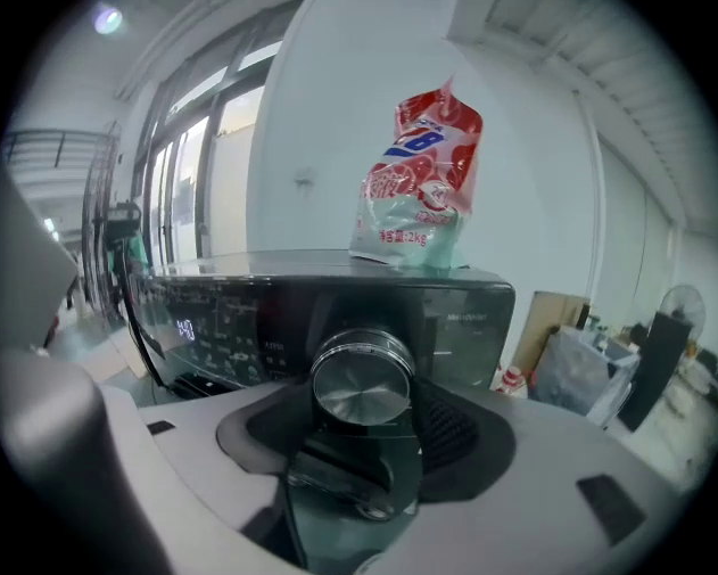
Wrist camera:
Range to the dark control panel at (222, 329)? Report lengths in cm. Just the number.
11
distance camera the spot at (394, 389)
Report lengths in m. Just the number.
0.09
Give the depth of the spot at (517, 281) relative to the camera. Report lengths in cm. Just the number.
77
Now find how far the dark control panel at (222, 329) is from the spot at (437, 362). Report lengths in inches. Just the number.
6
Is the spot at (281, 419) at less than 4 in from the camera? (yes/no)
Yes
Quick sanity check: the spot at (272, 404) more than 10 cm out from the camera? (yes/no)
No
